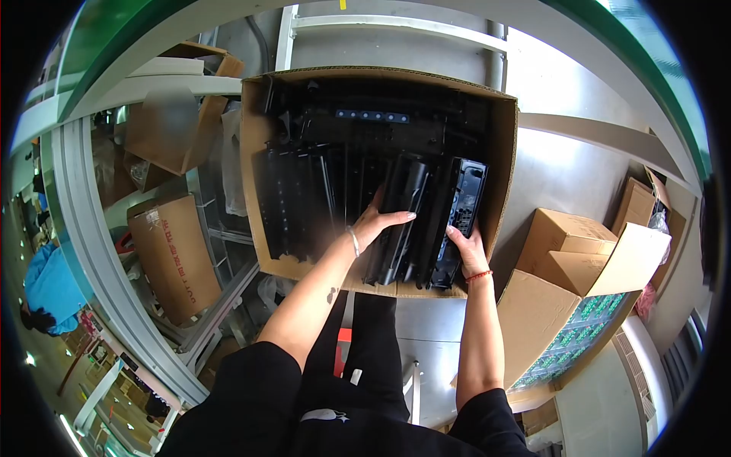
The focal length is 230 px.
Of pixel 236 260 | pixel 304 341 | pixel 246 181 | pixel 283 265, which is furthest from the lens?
pixel 236 260

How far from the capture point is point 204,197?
82.3 cm

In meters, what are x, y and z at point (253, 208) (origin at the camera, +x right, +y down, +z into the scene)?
(-0.220, -0.045, 0.435)

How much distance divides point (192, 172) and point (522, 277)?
1.240m

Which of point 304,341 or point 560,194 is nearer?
point 304,341

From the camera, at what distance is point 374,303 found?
1.960 ft

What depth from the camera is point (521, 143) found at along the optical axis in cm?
69.5

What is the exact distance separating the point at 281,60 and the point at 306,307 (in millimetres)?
772

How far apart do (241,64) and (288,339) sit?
81.7 centimetres

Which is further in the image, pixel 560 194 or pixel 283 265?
pixel 560 194

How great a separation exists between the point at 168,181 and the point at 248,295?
0.766 meters

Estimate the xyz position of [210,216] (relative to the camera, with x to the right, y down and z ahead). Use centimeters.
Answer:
(-66.9, -6.4, 87.4)

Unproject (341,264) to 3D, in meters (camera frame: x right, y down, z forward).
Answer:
(-0.033, 0.052, 0.360)

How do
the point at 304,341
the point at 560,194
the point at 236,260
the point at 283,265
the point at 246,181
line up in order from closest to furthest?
1. the point at 304,341
2. the point at 246,181
3. the point at 283,265
4. the point at 560,194
5. the point at 236,260

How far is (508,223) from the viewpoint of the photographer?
85.9 cm

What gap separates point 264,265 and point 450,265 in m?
0.389

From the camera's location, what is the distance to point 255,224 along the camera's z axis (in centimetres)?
44.5

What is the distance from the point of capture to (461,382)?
0.305 metres

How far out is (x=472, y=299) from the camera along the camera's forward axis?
37.3 centimetres

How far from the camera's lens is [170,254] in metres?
0.698

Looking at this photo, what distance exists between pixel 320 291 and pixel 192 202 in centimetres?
77.7

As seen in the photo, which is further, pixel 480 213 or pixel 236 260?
pixel 236 260

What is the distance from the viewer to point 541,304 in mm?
498
